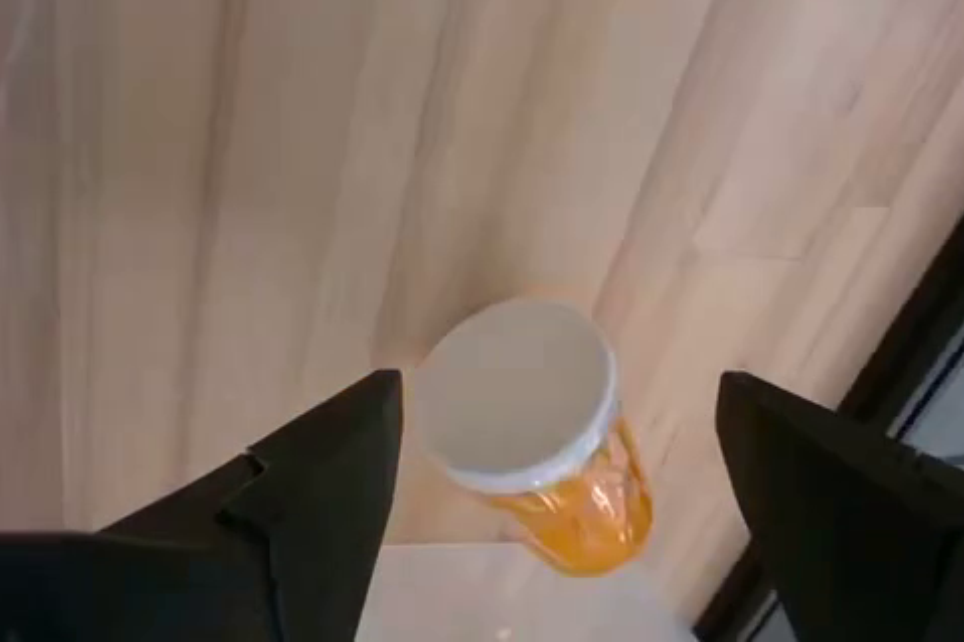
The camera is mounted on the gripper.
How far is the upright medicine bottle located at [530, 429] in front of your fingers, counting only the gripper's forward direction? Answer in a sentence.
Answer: Along the gripper's pointing direction, the upright medicine bottle located at [530, 429] lies ahead of the fingertips by 0.9 cm.
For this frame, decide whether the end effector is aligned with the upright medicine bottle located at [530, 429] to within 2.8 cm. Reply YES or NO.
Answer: YES
